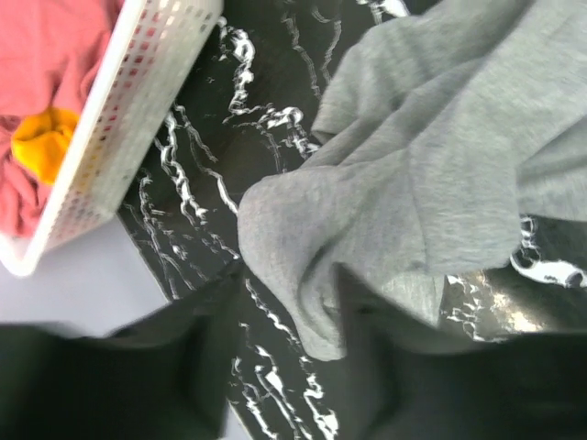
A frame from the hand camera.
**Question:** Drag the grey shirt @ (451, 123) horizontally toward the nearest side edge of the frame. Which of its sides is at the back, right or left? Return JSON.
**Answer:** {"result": "left"}

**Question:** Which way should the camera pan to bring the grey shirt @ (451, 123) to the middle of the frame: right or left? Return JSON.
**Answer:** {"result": "right"}

